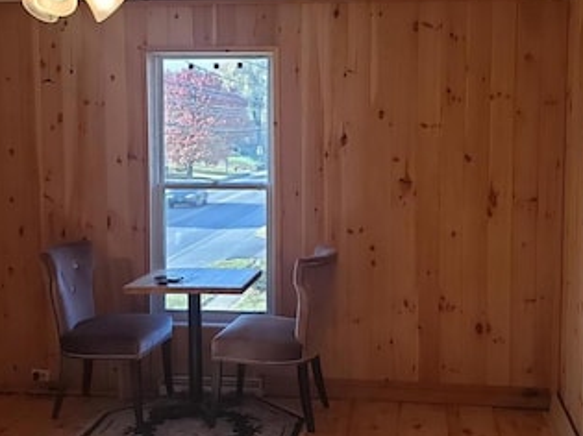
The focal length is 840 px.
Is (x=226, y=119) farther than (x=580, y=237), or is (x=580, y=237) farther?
(x=226, y=119)

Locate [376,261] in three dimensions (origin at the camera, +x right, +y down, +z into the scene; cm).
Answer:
(48, 24, 470)

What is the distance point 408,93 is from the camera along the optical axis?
4575mm

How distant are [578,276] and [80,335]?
2523mm

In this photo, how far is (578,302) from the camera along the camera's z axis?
13.4 feet

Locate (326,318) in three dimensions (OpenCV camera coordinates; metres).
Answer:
(0.20, 0.57, 4.71)

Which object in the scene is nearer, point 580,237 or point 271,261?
point 580,237

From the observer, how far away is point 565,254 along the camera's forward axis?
4496mm

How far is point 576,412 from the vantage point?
4.03 m

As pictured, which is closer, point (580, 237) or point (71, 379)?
point (580, 237)

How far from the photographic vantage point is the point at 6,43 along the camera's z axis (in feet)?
15.7

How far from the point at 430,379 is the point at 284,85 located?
1.85 m

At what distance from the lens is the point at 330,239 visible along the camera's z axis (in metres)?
4.72

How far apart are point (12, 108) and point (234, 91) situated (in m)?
1.29

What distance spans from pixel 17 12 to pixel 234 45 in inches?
49.8

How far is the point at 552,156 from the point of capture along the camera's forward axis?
4.51 metres

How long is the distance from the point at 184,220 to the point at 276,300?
718mm

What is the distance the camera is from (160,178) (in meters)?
4.87

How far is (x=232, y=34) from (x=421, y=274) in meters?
1.71

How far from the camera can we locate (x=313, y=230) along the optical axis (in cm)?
472

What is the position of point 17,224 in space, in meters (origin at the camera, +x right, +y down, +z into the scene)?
(-1.61, 0.04, 4.90)
